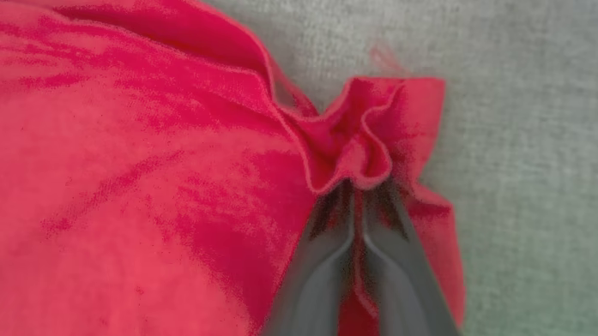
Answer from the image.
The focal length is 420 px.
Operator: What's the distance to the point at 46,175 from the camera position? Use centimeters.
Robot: ~11.8 centimeters
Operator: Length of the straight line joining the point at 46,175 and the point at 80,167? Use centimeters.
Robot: ~1.0 centimeters
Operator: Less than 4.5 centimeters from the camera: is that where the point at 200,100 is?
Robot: No
